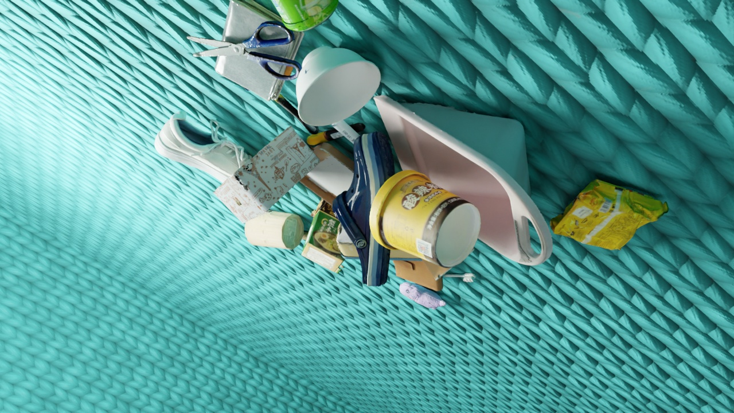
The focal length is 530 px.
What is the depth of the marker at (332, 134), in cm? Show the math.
Edge pixels: (306, 142), (364, 124)
Real span parallel to the image plane ~ 9.6 cm
Apparent span = sqrt((364 - 306)**2 + (142 - 124)**2) = 61 px
Distance = focal length * real span / apparent span = 530 * 9.6 / 61 = 83.4 cm
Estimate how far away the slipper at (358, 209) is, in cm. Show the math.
Edge pixels: (374, 132), (368, 286)
Real span parallel to the image plane ~ 23.7 cm
Apparent span = sqrt((374 - 368)**2 + (286 - 132)**2) = 154 px
Distance = focal length * real span / apparent span = 530 * 23.7 / 154 = 81.6 cm
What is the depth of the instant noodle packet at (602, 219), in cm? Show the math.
Edge pixels: (550, 225), (668, 208)
Real span parallel to the image plane ~ 16.2 cm
Apparent span = sqrt((668 - 550)**2 + (225 - 208)**2) = 119 px
Distance = focal length * real span / apparent span = 530 * 16.2 / 119 = 72.2 cm
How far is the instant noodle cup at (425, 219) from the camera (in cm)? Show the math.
Edge pixels: (373, 199), (478, 234)
Real span parallel to the image plane ~ 15.4 cm
Apparent span = sqrt((478 - 373)**2 + (234 - 199)**2) = 111 px
Distance = focal length * real span / apparent span = 530 * 15.4 / 111 = 73.5 cm
